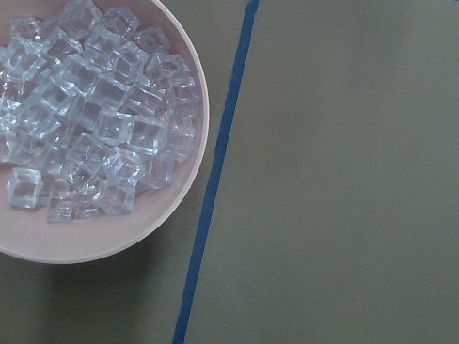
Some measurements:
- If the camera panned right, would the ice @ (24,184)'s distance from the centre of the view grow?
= yes
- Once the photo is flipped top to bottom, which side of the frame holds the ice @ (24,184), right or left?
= left
